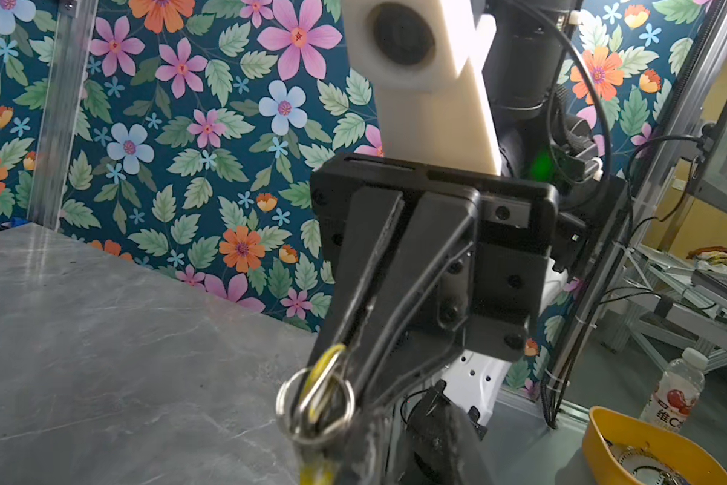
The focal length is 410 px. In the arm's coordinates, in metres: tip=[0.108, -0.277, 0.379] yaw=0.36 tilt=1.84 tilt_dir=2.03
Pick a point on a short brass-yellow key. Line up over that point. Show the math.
Short brass-yellow key: at (326, 367)
Going straight down, the gripper lands: below the picture
Gap right in the picture ~ -0.024 m
Gap up in the picture ~ 0.014 m
Picture right, in the arm's axes = (cos(yaw), sin(yaw)) = (cos(0.36), sin(0.36)) = (0.936, 0.352)
Picture up, in the arm's axes = (-sin(yaw), cos(yaw)) = (-0.352, 0.936)
Move = gap right * picture right + gap up * picture up = -0.024 * (0.936, 0.352) + 0.014 * (-0.352, 0.936) = (-0.027, 0.005) m
New position = tip + move = (0.108, -0.277) + (-0.027, 0.005) = (0.081, -0.272) m
Distance to move = sqrt((-0.027)**2 + 0.005**2) = 0.027 m
Lined up before moving (within 0.02 m)? 0.027 >= 0.02, so no
